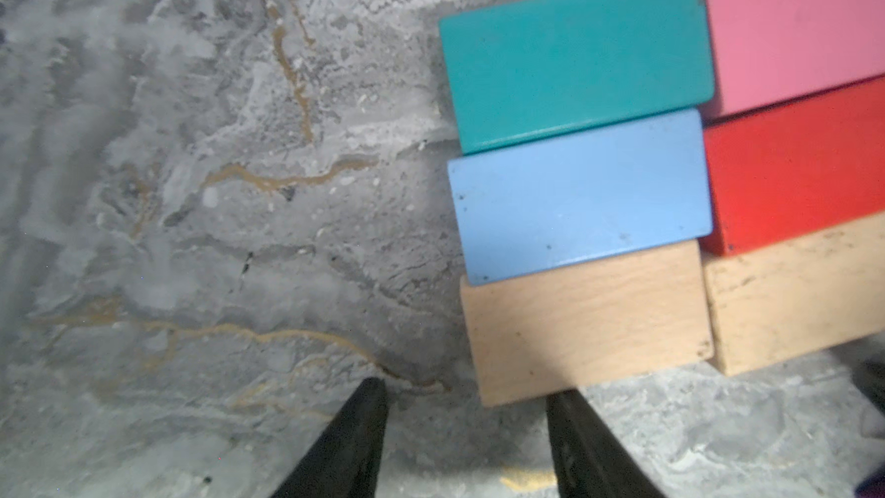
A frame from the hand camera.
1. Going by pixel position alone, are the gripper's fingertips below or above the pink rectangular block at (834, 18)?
below
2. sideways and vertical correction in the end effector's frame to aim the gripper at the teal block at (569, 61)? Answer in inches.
right by 0.9 inches; up by 3.2 inches
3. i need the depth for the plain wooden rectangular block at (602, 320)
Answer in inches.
about 3.2 inches
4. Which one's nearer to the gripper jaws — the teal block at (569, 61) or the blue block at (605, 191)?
the blue block
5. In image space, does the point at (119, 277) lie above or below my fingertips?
above
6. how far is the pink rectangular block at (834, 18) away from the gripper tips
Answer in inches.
about 4.9 inches
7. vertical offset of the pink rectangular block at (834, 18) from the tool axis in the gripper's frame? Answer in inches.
up by 3.5 inches
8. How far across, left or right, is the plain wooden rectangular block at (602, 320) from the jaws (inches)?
right by 1.3 inches
